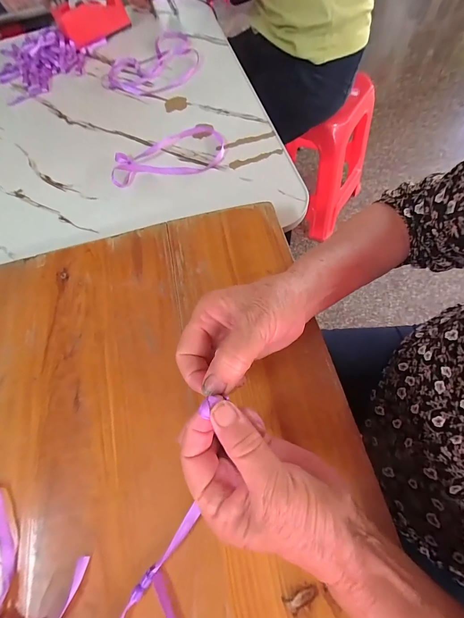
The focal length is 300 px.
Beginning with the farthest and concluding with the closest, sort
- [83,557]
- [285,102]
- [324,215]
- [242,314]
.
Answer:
[324,215] > [285,102] > [83,557] > [242,314]

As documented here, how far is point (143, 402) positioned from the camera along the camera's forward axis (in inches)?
11.75

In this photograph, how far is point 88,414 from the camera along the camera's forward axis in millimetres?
299

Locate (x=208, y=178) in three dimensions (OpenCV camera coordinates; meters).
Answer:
(-0.038, -0.211, 0.482)

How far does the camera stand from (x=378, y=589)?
0.170 meters

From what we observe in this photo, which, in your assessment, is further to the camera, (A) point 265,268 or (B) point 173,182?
(B) point 173,182

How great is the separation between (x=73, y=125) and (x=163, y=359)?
1.815 ft

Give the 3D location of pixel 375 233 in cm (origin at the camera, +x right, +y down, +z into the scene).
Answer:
(14.3, -7.5, 29.8)

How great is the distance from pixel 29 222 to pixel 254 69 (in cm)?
74.8

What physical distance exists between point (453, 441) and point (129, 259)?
15.15 inches

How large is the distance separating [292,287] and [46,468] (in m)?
0.281

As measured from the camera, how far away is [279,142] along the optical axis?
0.496m

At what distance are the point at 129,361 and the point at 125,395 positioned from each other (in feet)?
0.114

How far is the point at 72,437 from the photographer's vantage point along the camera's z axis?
0.289 metres

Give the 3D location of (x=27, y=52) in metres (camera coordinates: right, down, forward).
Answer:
(-0.461, -0.577, 0.670)

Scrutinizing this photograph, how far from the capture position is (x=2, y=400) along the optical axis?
0.314m

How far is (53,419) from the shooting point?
0.299 metres

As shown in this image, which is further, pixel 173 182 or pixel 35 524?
pixel 173 182

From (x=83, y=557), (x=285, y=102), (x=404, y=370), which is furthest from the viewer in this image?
(x=285, y=102)

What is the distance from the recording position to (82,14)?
661mm

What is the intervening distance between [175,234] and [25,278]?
19.7 centimetres

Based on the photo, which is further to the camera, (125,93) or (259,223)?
(125,93)

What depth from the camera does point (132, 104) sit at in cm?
58.7
